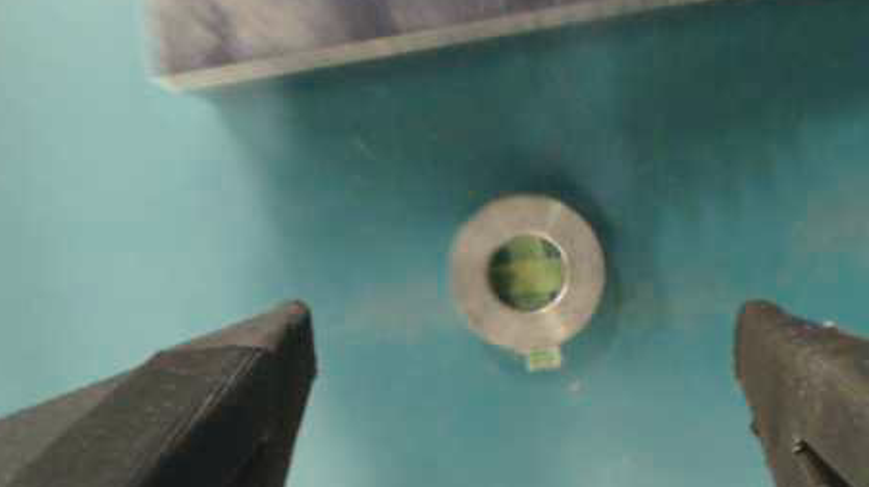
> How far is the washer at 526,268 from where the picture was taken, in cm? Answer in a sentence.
The distance between the lens and the washer at 526,268 is 19.0 cm.
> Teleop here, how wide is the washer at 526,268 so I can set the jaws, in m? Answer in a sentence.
The washer at 526,268 is approximately 0.023 m in width.
